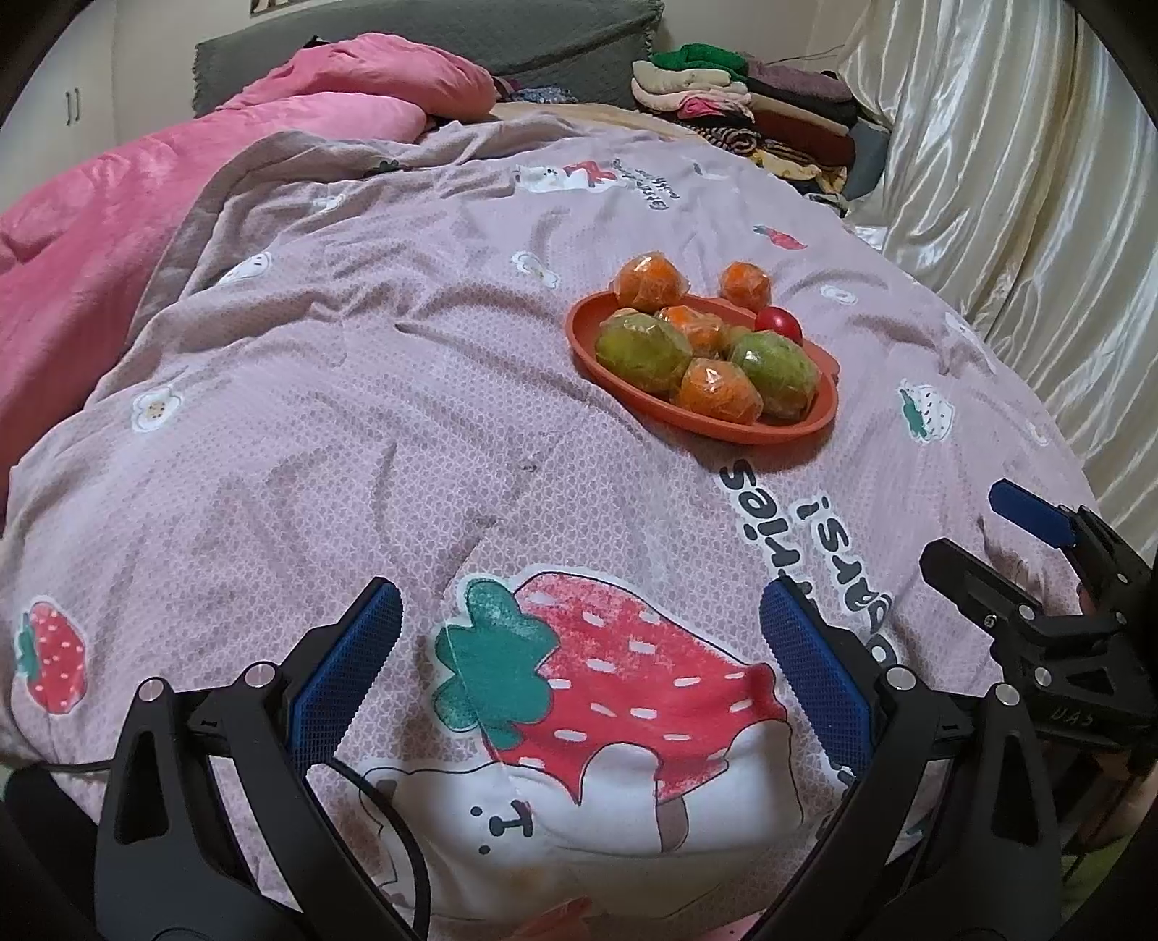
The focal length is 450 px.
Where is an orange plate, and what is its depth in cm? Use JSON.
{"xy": [585, 318], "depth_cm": 24.0}
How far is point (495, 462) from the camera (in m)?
0.181
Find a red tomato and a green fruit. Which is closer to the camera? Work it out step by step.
Red tomato: pixel (774, 318), depth ≈ 23.7 cm
Green fruit: pixel (645, 351), depth ≈ 20.6 cm
Compare the depths: 20.6 < 23.7
Closer: green fruit
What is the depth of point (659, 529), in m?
0.175
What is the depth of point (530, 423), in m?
0.197
